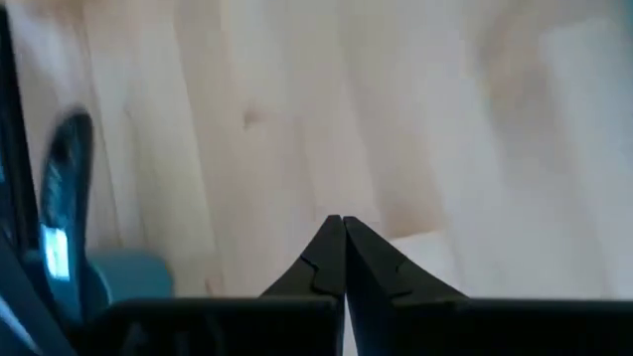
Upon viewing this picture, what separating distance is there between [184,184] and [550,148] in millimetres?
282

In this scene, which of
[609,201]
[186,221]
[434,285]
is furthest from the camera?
[186,221]

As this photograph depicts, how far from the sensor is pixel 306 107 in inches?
10.05

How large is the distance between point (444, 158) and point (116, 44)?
0.302m

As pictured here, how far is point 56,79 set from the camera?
303 mm

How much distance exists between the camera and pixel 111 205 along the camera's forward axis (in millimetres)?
290

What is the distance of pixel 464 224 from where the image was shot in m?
0.233

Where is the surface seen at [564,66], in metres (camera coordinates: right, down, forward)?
(0.172, -0.077, 0.221)

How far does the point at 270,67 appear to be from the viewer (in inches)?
10.29

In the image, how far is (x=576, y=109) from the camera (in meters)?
0.219

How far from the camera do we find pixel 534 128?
225 mm

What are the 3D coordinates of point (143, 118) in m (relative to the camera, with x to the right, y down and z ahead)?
(-0.154, -0.053, 0.284)

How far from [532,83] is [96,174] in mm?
366

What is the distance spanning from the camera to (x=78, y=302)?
216 mm

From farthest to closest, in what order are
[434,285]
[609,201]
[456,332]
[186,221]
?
[186,221] → [609,201] → [434,285] → [456,332]

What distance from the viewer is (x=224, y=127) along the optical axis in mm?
269

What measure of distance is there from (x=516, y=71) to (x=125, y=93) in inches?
12.61

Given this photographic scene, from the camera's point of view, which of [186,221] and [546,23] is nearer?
[546,23]

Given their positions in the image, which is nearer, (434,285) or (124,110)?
(434,285)

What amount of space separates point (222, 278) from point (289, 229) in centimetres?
7.3

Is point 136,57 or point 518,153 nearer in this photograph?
point 518,153

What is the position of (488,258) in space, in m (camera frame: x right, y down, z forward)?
(0.123, 0.057, 0.230)

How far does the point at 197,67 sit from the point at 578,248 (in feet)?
1.051
